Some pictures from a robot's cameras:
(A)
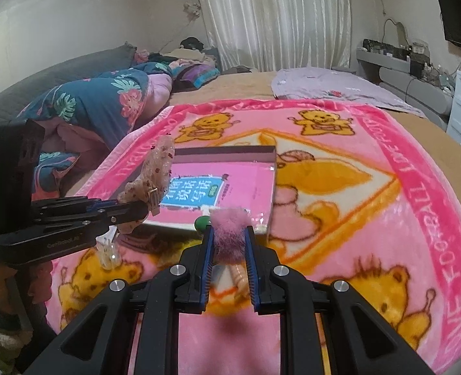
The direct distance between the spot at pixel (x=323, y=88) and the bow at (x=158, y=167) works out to 0.965 m.
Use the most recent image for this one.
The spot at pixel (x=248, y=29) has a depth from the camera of 2.023 m.
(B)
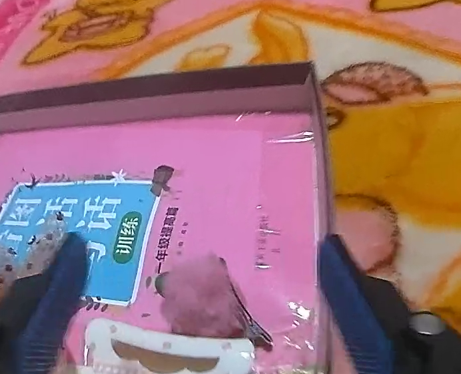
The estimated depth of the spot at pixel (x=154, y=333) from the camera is 0.168 m.
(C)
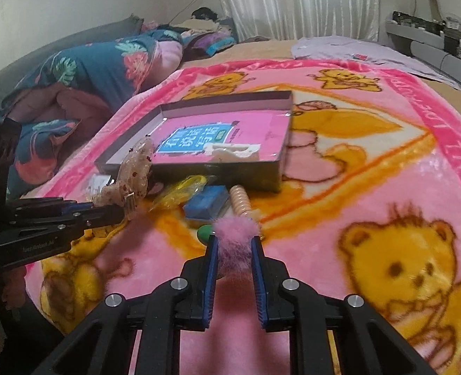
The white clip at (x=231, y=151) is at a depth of 0.263 m.
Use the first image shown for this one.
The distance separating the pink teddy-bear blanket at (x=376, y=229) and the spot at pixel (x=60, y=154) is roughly 0.853 m.
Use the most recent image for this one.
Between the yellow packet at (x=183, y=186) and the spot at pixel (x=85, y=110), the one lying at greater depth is the spot at pixel (x=85, y=110).
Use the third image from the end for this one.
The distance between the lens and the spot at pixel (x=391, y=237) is 0.220 m.
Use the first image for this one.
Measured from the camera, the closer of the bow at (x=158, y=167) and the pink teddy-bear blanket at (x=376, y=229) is the bow.
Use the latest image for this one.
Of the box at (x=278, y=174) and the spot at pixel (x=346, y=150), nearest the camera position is the box at (x=278, y=174).
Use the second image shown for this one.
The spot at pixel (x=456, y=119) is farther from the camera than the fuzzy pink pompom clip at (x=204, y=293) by 0.077 m.
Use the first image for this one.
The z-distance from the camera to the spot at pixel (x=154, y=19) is 1.973 m.
